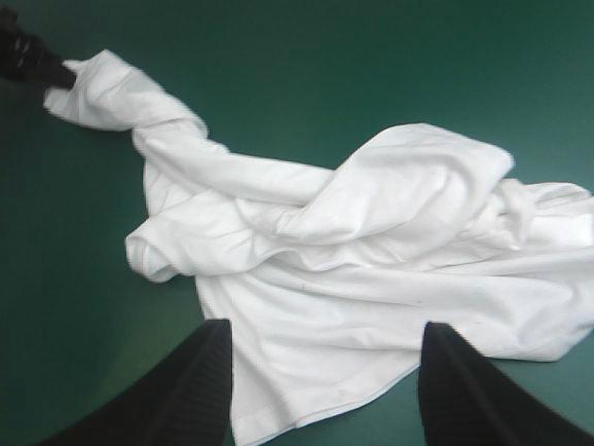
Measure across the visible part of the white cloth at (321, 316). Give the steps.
Physical span ≈ 24.1 cm
Edges: (296, 427), (360, 147)
Span in the image = √((360 − 296)² + (427 − 147)²) = 287 px
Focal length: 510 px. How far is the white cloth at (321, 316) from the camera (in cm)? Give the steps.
Depth = focal length × physical span ÷ span in the image = 510 × 24.1 ÷ 287 = 42.8 cm
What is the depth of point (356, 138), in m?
0.487
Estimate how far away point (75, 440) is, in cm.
7.1
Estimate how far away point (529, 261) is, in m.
0.390
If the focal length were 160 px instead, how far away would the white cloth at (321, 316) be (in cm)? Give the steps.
Depth = focal length × physical span ÷ span in the image = 160 × 24.1 ÷ 287 = 13.4 cm
